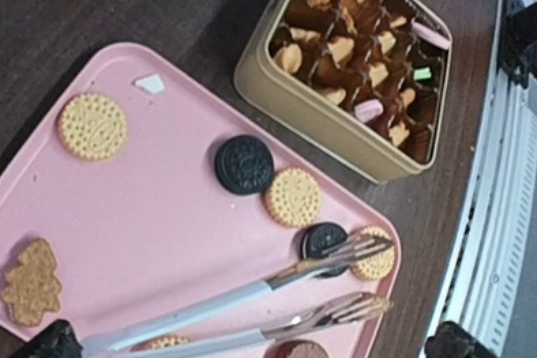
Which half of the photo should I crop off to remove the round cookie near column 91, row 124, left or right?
Left.
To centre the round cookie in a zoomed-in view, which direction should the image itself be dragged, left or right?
Right.
